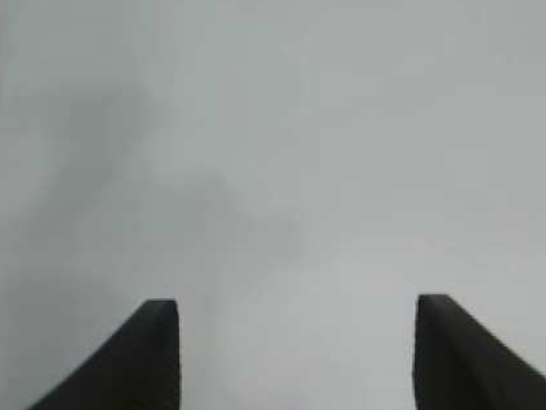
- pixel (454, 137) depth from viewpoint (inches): 13.6
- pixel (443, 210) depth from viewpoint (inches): 12.8
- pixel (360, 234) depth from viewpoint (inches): 12.5
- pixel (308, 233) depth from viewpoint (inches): 12.5
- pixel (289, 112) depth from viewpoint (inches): 13.8
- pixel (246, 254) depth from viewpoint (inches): 12.3
